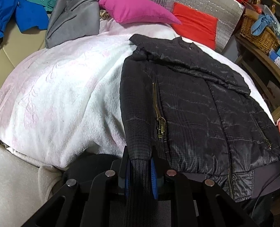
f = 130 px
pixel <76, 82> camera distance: 26 centimeters
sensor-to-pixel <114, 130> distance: 20 centimeters
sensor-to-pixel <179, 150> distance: 16 centimeters
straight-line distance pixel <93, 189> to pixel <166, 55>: 33 centimeters
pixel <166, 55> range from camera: 31 centimeters
